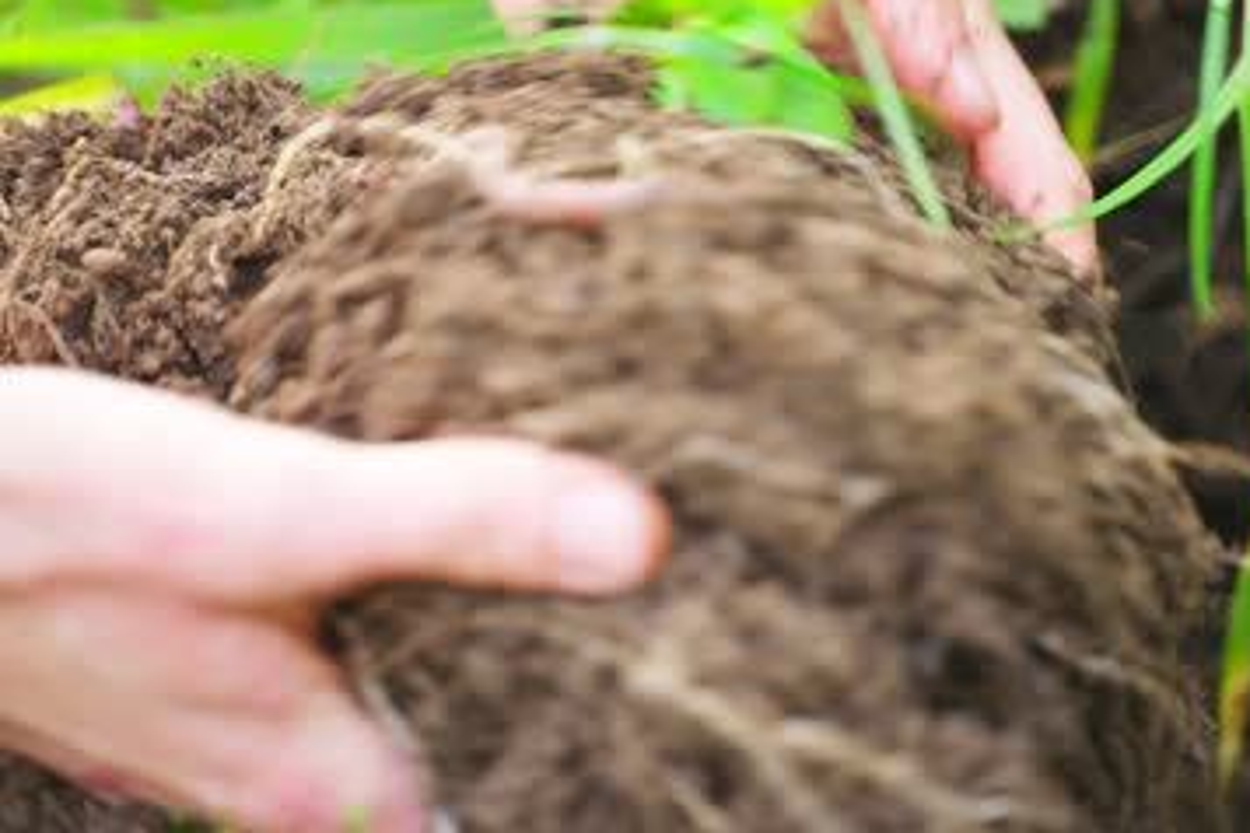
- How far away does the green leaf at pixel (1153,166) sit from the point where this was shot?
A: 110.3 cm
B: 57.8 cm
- B
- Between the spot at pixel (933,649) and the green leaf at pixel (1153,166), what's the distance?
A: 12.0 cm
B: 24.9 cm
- A
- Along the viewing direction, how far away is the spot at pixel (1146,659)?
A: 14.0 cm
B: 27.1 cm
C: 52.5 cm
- C
